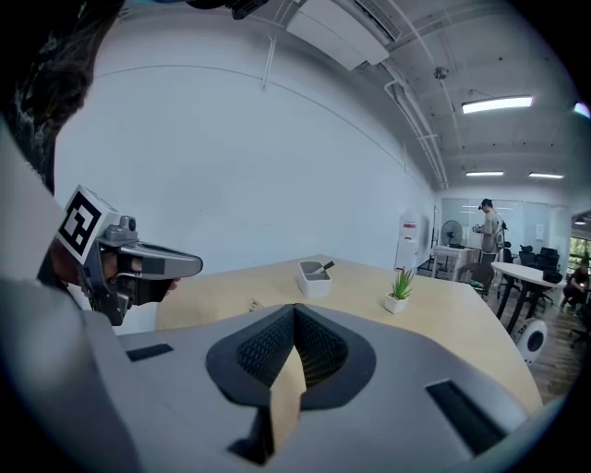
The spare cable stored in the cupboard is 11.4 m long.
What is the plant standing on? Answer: A light wooden table
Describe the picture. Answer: A fisheye view over a gripper's jaws shows a light wooden table with a small potted plant and a white container, a second gripper on the left, and an office space with people in the background.
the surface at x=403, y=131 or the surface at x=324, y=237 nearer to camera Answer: the surface at x=324, y=237
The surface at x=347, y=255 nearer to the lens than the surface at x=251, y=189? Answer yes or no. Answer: no
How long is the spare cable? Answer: 11.4 m
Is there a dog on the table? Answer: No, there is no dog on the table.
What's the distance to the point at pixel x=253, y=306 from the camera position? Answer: approximately 362 millimetres
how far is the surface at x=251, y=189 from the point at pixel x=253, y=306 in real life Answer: approximately 706 millimetres
